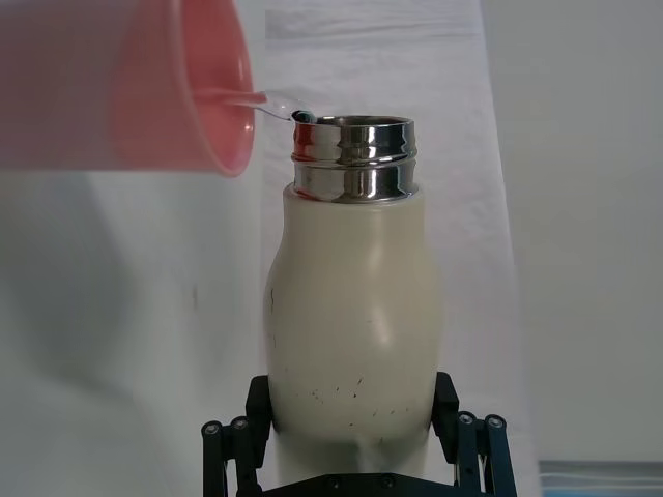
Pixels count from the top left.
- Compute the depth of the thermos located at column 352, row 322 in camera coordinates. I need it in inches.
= 4.9
